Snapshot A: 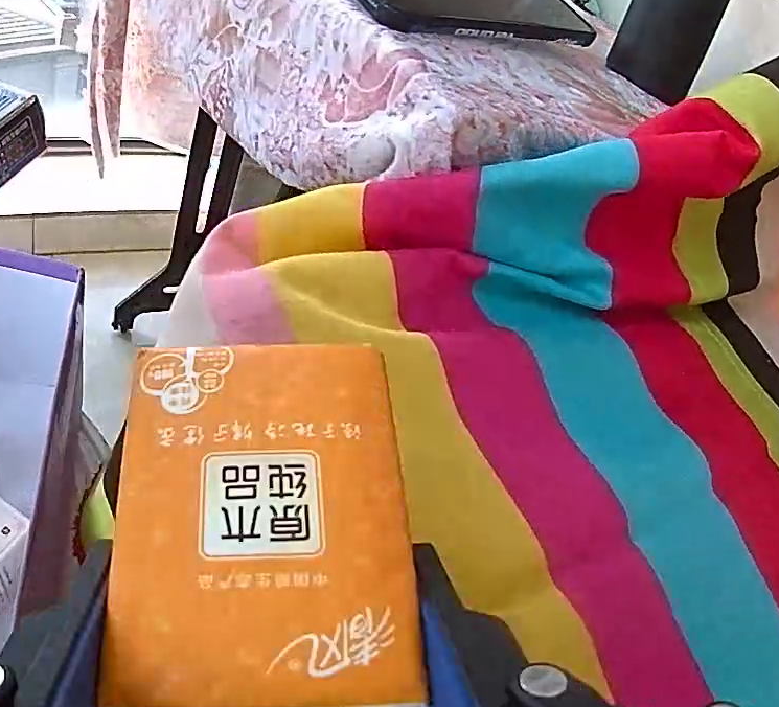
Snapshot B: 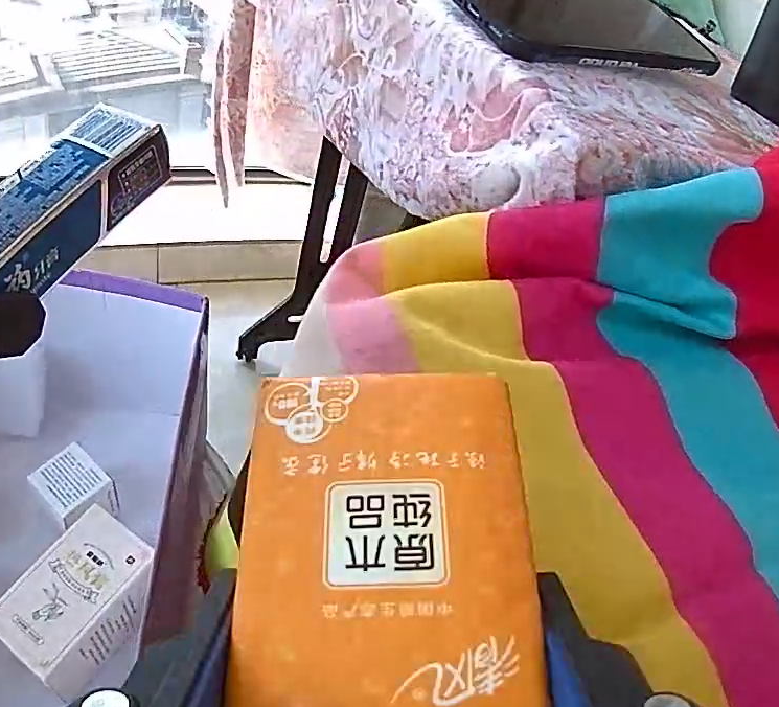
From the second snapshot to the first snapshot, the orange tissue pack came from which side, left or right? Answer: right
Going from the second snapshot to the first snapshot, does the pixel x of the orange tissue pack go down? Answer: yes
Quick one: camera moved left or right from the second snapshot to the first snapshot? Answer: right
